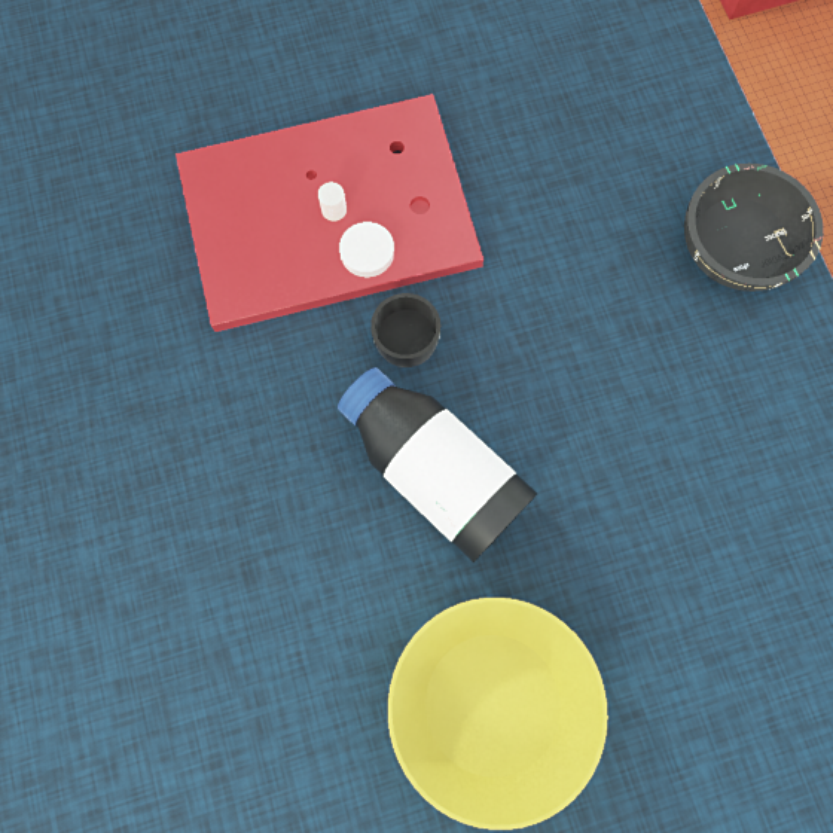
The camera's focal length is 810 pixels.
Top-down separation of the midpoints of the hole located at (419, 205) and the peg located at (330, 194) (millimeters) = 50 mm
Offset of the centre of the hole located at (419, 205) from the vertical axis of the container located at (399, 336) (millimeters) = 79 mm
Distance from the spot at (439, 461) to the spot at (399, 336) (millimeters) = 93 mm
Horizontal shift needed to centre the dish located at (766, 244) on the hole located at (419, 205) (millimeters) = 187 mm
